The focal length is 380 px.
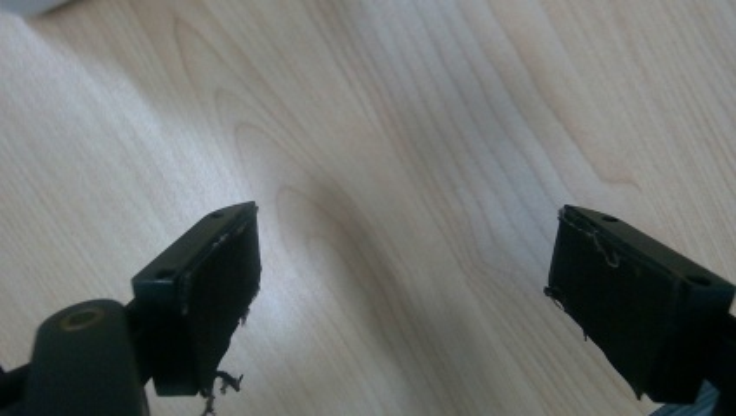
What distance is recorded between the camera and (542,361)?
0.520 feet

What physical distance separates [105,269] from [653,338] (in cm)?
16.9

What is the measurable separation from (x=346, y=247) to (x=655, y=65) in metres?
0.15

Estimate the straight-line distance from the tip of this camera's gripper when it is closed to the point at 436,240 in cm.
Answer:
4.4

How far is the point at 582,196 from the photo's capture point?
156 millimetres

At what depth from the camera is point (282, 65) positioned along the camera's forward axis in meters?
0.14

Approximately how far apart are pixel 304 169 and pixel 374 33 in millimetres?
59

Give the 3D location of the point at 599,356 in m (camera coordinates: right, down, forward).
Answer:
(0.100, 0.063, 0.160)

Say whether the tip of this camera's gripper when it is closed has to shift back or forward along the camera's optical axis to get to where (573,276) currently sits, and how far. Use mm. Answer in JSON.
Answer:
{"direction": "back", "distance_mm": 21}

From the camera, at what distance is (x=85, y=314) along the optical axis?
0.206ft

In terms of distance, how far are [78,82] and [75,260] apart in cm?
6.7

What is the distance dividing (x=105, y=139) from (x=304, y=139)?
0.244 feet

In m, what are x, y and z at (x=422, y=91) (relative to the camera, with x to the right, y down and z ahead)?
(0.022, -0.047, 0.149)

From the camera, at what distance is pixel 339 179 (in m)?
0.15

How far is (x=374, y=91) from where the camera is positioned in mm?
148

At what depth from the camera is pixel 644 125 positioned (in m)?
0.16

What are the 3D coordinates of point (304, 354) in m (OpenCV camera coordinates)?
(-0.025, 0.058, 0.150)

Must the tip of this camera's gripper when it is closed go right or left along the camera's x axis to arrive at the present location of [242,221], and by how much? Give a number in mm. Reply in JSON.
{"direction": "left", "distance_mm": 39}

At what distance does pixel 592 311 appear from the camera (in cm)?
8.5

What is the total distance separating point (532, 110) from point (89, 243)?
7.11 inches

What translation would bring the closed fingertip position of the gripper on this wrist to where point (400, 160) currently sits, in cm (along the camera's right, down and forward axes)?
(0.4, -2.8, 3.7)

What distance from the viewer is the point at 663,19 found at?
155 millimetres
